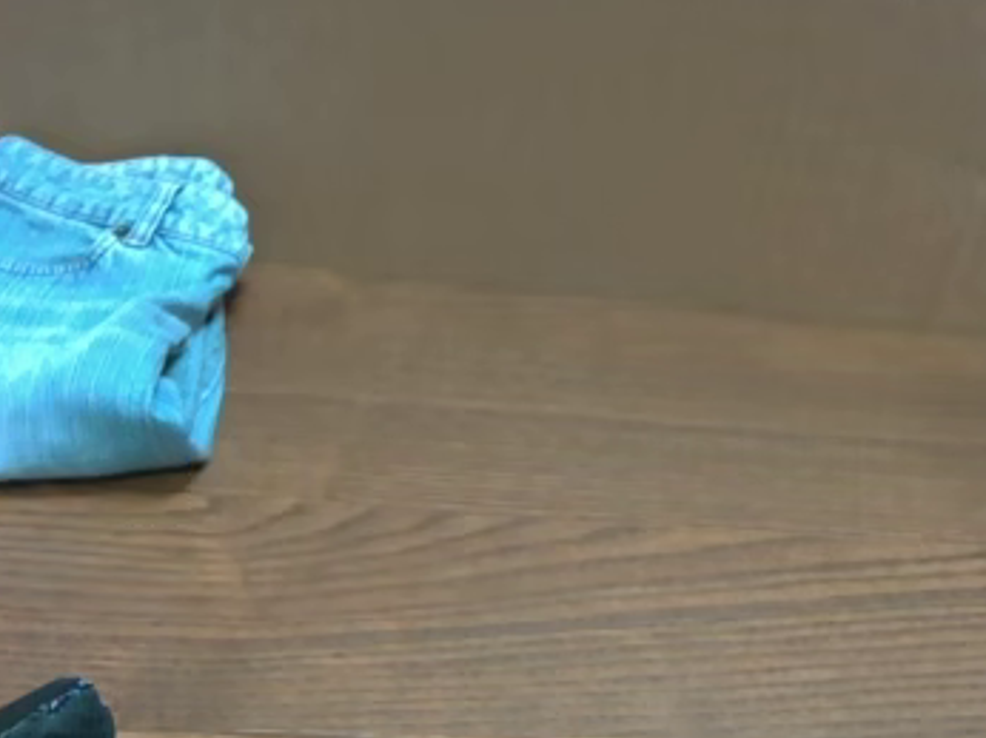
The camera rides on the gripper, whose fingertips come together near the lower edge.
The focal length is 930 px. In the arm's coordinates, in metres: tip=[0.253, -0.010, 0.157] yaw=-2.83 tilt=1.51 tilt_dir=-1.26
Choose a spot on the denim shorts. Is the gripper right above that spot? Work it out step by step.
Denim shorts: at (38, 377)
Going straight down, the gripper lands: below the picture
Offset right in the picture ≈ -0.188 m
Offset up in the picture ≈ 0.250 m
Picture right, in the arm's axes = (cos(yaw), sin(yaw)) = (cos(-2.83), sin(-2.83)) = (-0.952, -0.307)
Picture up, in the arm's axes = (-sin(yaw), cos(yaw)) = (0.307, -0.952)
Move = offset right × picture right + offset up × picture up = -0.188 × (-0.952, -0.307) + 0.250 × (0.307, -0.952) = (0.256, -0.180) m
New position = tip + move = (0.253, -0.010) + (0.256, -0.180) = (0.509, -0.190) m
Distance to move = √(0.256² + (-0.180)²) = 0.313 m
Lined up (within 0.02 m)? 0.313 ≥ 0.02, so no
